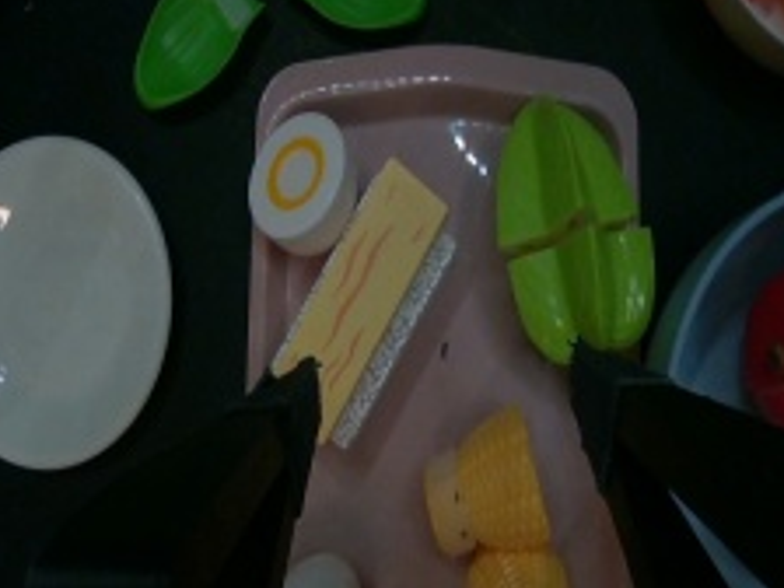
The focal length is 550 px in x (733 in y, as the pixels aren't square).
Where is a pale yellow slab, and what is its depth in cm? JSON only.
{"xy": [365, 295], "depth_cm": 21.1}
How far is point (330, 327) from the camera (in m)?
0.211
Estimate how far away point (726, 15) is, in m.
0.210
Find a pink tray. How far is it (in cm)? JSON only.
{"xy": [418, 96], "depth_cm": 23.0}
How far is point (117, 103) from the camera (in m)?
0.249
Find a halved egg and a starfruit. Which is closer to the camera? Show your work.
Halved egg: at (302, 176), depth ≈ 21.1 cm
Starfruit: at (572, 225), depth ≈ 19.0 cm
Depths: 19.0 < 21.1
Answer: starfruit
